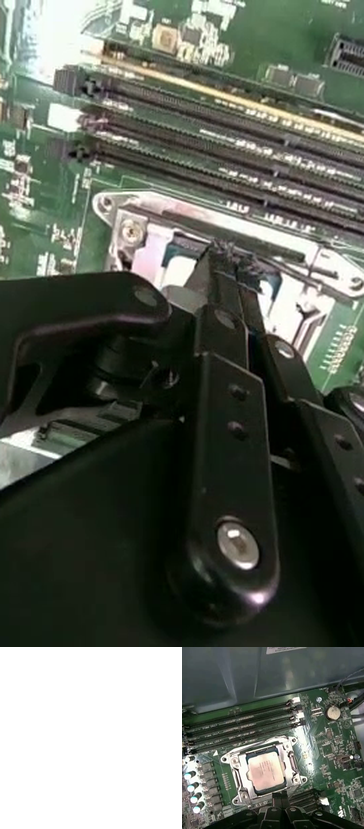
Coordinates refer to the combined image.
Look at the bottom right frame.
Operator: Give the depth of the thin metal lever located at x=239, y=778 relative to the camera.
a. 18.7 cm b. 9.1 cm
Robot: a.
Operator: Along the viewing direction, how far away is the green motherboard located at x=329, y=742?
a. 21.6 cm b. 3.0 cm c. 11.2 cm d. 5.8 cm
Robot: a.
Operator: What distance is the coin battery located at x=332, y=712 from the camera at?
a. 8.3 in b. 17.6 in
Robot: a.
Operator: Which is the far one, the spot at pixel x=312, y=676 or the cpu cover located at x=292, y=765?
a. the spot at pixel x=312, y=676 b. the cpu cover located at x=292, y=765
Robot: b.
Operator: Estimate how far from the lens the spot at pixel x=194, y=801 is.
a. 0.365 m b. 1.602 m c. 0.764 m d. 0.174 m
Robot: d.
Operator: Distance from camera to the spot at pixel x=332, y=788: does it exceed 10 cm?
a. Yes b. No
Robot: a.
